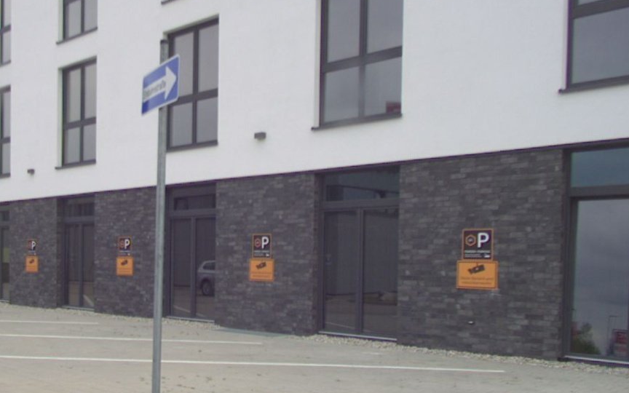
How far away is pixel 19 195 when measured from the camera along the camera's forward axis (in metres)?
19.1

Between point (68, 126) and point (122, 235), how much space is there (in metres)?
4.00

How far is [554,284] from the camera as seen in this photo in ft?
35.1

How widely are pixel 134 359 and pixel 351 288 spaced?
14.7 ft

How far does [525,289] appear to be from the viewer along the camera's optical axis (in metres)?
10.9

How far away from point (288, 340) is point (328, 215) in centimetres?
232

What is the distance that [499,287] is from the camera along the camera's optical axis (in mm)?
11141

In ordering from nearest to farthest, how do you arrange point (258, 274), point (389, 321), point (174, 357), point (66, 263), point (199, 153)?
point (174, 357) → point (389, 321) → point (258, 274) → point (199, 153) → point (66, 263)

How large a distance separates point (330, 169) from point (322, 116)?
1086 millimetres

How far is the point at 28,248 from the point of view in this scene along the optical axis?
18735 mm

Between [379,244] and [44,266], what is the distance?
9.67 m

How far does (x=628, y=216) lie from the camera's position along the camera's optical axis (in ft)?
35.3

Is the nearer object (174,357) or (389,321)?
(174,357)

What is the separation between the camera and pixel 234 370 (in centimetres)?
926

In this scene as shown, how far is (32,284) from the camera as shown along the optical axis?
1844 cm

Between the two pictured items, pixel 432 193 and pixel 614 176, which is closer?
pixel 614 176

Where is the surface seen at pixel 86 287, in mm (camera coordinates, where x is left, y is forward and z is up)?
(5700, 17615, -2189)

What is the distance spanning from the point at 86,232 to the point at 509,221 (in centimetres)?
1078

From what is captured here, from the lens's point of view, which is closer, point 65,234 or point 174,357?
point 174,357

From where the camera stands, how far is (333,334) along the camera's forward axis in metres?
12.9

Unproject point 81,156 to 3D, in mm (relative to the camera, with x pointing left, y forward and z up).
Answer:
(5859, 17869, 1025)

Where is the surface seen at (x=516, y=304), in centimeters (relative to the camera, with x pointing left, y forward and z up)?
(-279, 1100, -151)

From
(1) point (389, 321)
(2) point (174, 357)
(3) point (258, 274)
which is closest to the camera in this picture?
(2) point (174, 357)
